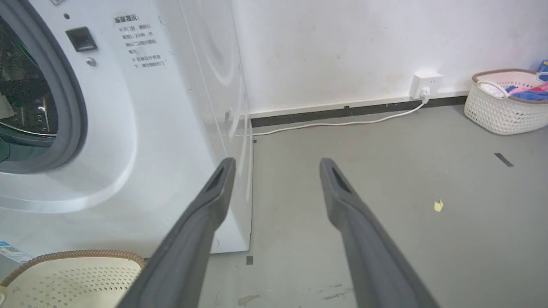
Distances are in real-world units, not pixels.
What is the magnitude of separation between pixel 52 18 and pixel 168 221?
0.322 metres

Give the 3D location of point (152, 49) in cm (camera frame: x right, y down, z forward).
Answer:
(-11.3, -9.6, 19.3)

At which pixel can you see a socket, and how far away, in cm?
(423,85), 77.8 cm

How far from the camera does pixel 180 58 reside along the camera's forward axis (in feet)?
0.671

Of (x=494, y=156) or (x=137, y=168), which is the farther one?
(x=494, y=156)

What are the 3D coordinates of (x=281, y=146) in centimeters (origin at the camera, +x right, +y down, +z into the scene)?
(3.2, -2.0, 78.5)

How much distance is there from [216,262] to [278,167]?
33.6 cm

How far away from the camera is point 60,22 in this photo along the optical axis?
0.622 ft

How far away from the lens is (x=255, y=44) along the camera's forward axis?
695mm

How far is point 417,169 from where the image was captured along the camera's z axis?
0.643 metres

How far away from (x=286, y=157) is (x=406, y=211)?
0.388 metres

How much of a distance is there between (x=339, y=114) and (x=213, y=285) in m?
0.728

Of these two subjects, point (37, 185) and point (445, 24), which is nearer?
point (37, 185)

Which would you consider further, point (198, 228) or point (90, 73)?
point (90, 73)

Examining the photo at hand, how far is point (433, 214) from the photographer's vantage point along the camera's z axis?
1.743ft

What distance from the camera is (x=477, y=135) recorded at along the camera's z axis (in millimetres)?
724

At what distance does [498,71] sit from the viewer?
0.755 m

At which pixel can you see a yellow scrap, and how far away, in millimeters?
[437, 205], 548 millimeters

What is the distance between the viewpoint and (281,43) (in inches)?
27.36
